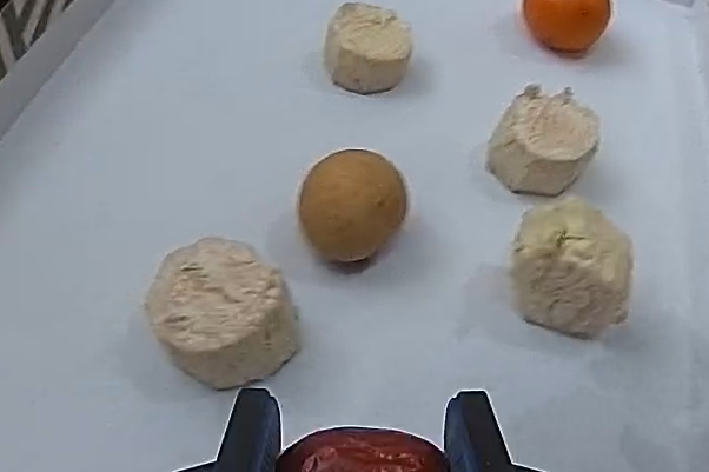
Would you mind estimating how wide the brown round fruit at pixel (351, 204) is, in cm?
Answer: around 2.7 cm
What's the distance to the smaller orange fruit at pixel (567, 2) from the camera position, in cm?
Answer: around 23.0 cm
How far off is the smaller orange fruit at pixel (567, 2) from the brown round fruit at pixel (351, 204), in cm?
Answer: around 12.1 cm
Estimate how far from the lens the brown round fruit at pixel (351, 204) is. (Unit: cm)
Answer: around 16.7 cm
